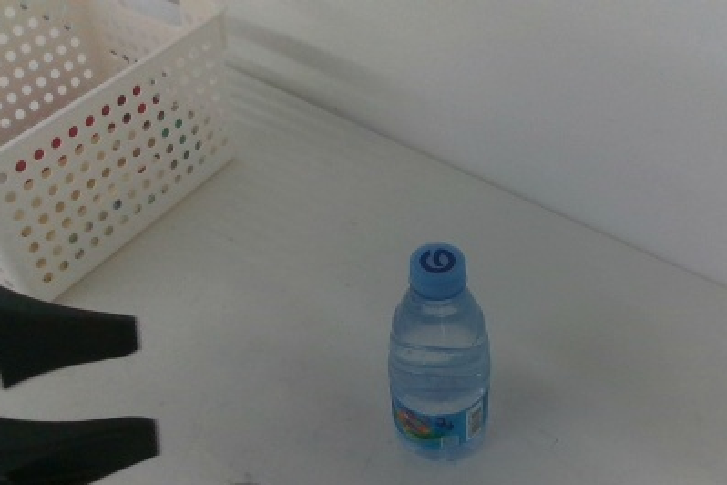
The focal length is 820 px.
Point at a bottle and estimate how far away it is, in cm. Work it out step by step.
Pixel: (440, 347)
Endpoints: (390, 351), (489, 351)
Size in pixels = 489 − 390 = 99 px
Physical size ≈ 5.9 cm
Distance = focal length × physical size ÷ size in pixels = 820 × 5.9 ÷ 99 = 48.9 cm
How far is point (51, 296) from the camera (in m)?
0.635
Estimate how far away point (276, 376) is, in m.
0.606
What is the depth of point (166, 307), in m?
0.643
